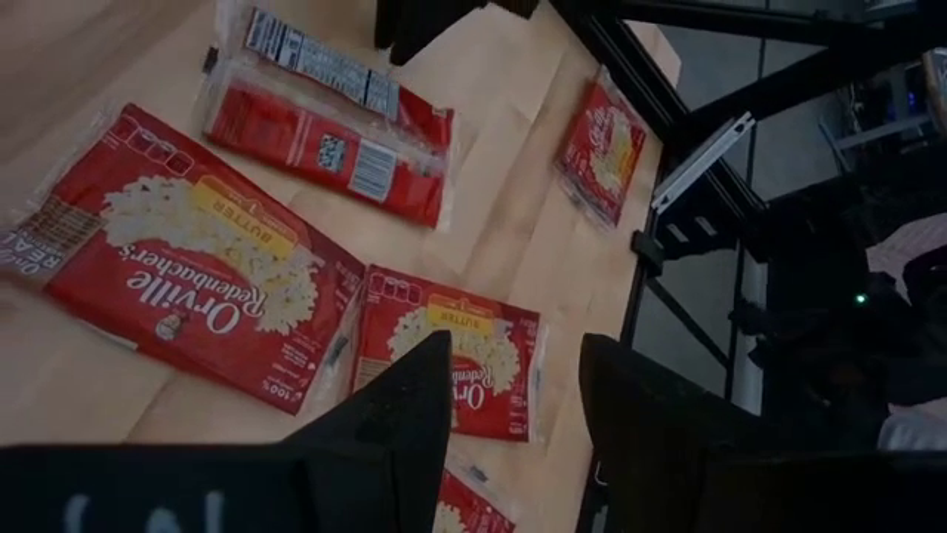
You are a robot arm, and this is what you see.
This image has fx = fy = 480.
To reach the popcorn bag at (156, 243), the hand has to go left.
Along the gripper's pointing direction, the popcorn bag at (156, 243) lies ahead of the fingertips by 13.4 cm.
